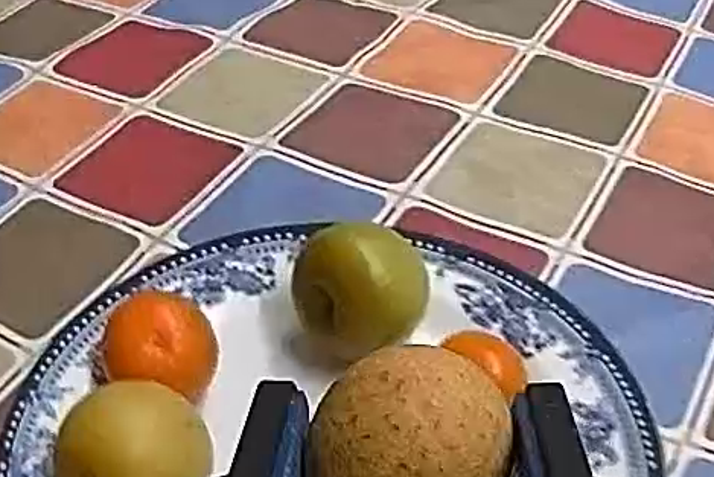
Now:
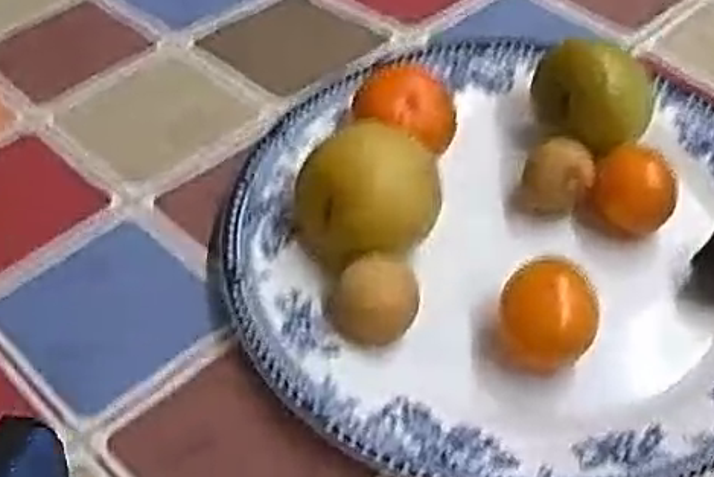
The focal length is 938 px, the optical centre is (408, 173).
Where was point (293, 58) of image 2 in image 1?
[44, 280]
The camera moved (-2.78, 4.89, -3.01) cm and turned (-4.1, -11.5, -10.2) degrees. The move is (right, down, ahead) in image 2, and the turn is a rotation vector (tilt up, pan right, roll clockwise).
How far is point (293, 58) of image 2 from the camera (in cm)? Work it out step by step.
In image 1: (44, 280)
Lens distortion: too large to triangulate
Depth by eye ~ 41.7 cm
